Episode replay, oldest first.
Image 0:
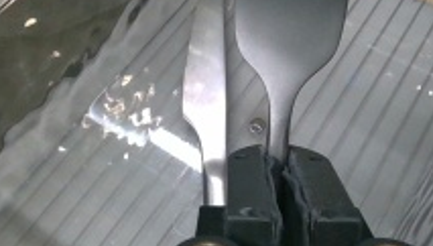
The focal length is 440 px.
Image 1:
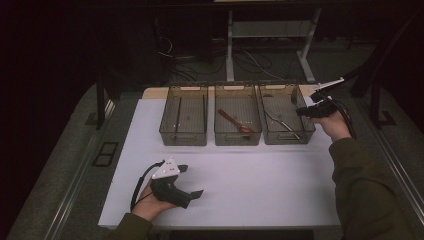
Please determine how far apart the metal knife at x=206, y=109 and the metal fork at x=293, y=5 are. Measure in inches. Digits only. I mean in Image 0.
4.5

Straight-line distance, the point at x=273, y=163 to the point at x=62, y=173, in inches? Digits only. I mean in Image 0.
5.1

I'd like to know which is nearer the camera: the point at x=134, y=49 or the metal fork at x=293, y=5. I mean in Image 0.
metal fork at x=293, y=5

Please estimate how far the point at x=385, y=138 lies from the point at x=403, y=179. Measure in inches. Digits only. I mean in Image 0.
0.8

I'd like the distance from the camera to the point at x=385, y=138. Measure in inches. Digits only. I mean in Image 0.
7.8

